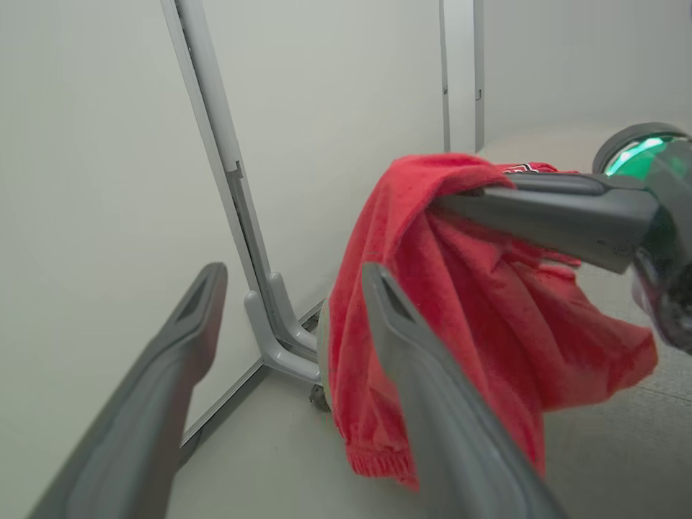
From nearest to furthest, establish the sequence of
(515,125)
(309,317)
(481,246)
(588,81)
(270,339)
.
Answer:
(481,246) → (270,339) → (309,317) → (588,81) → (515,125)

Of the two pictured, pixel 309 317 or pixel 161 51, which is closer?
pixel 161 51

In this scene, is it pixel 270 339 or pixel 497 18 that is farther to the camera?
pixel 497 18

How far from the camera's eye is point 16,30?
336 millimetres

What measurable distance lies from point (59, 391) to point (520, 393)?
56.2 cm

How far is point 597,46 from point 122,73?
133.7 cm

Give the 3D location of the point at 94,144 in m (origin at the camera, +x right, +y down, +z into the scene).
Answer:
(-0.339, -0.156, 0.427)

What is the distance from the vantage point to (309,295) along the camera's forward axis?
892mm

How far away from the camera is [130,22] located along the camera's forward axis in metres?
0.438

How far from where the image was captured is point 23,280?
0.384 meters

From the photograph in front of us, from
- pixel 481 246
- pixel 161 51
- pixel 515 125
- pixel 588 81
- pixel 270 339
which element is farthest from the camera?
pixel 515 125

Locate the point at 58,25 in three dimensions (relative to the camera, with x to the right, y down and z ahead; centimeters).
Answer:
(-35.1, -28.9, 36.9)

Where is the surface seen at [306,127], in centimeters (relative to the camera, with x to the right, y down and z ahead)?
(-8.8, -29.9, 78.0)

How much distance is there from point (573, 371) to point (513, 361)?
2.6 centimetres

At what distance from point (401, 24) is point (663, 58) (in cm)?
72.3

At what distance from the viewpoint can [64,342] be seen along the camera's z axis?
1.425 ft

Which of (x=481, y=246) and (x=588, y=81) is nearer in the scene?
(x=481, y=246)

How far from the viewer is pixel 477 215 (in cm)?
14.4

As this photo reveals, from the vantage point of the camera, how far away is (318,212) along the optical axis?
0.867 meters

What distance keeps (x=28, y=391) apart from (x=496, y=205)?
57.5 centimetres

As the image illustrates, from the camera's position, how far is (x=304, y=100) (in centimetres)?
76.1

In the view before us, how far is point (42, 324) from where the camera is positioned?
40.8cm

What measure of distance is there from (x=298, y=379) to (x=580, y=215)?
756 mm
